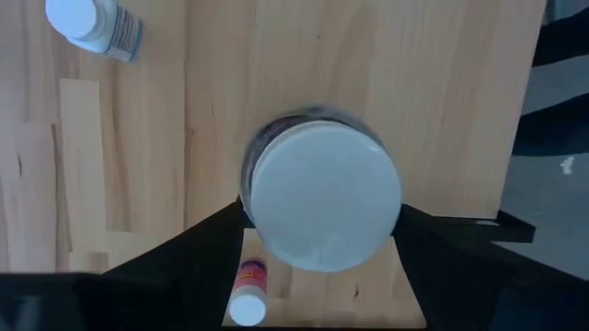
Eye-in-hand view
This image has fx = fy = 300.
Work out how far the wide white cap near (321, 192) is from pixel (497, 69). About 20.1 cm, straight-line.
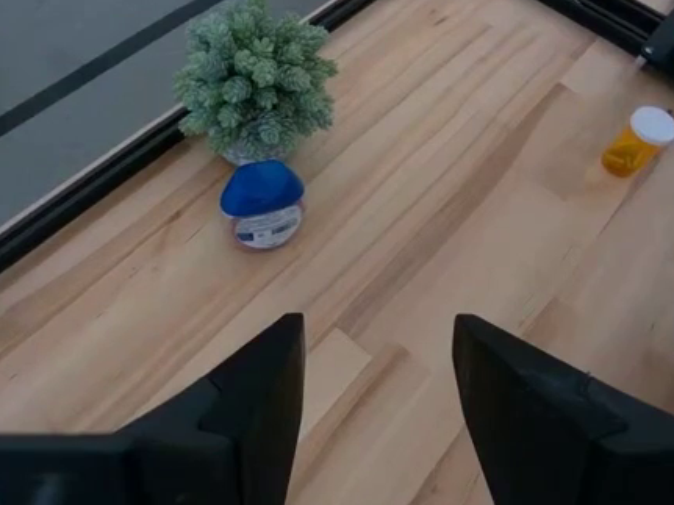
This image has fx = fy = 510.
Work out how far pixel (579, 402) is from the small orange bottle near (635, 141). About 54.0 cm, straight-line.
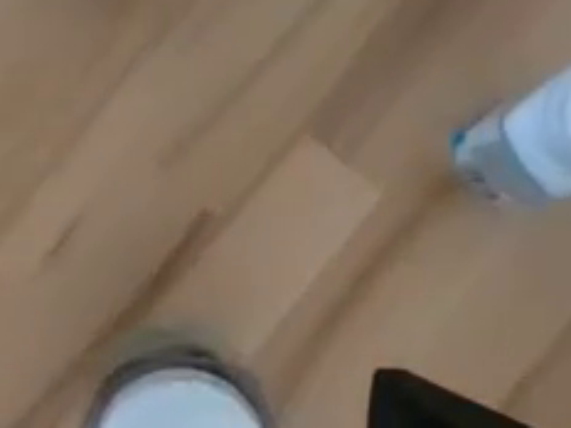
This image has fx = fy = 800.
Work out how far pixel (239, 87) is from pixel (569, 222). About 14.8 cm, straight-line.
